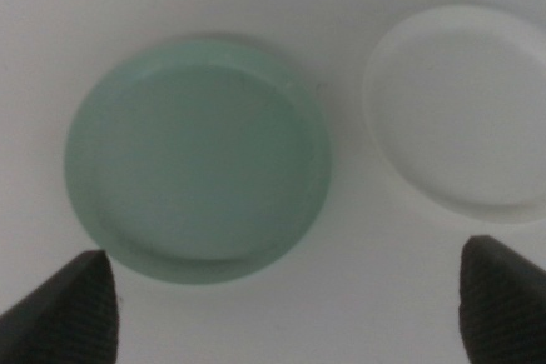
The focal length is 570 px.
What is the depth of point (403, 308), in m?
0.392
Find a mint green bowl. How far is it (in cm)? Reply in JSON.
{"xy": [197, 158], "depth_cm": 42.4}
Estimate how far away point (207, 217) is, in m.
0.406
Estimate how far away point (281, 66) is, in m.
0.461
